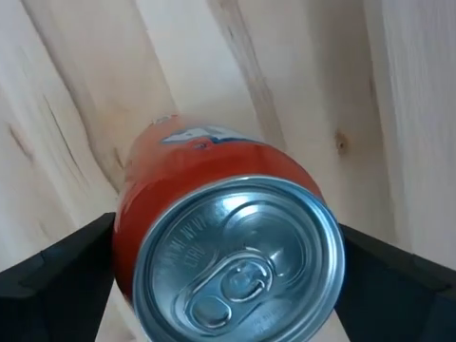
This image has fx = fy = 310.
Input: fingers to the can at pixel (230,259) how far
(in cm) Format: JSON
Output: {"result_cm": 3.1}
